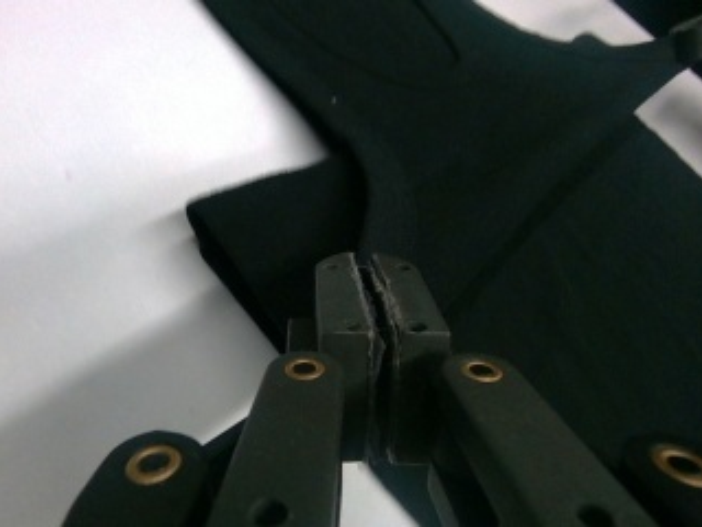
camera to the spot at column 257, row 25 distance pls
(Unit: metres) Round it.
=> 0.22 m.
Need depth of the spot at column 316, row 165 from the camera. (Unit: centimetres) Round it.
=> 19 cm.
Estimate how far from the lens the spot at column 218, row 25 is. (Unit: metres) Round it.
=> 0.21 m.
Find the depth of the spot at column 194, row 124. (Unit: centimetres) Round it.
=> 17 cm.
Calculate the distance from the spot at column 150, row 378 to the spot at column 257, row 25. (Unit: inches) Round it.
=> 7 in.
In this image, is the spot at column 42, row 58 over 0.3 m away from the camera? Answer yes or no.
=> No.
